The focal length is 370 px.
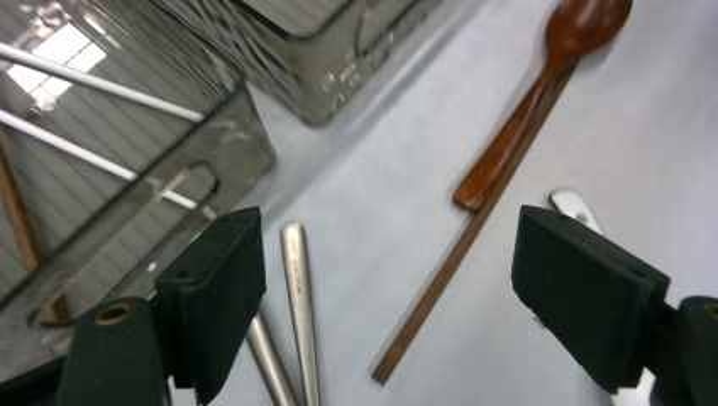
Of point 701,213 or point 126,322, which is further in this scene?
point 701,213

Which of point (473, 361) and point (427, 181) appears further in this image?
point (427, 181)

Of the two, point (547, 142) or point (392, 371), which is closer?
point (392, 371)

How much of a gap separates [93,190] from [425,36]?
0.713 feet

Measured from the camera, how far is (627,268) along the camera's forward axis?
0.067 m

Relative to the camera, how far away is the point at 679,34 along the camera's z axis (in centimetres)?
24.0

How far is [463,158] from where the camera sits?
8.37 inches

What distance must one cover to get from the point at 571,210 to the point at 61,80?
0.308 m

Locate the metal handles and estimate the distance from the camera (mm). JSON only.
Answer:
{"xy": [297, 296], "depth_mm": 187}

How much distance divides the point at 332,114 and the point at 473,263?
0.114 meters

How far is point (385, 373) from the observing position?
0.179 m

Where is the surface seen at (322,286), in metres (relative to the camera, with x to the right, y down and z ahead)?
(-0.019, 0.043, 0.191)

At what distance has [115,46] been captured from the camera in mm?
227

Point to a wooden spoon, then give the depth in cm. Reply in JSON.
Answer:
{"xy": [544, 87], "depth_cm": 21.8}

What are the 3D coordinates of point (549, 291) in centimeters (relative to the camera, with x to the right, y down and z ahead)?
(4.5, 2.1, 8.5)

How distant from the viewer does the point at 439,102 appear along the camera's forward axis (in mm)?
223

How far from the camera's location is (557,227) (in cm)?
8.3

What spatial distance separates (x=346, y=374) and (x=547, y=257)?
128 millimetres

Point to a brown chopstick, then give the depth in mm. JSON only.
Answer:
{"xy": [449, 273], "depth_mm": 193}

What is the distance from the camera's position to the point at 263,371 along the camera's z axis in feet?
0.571
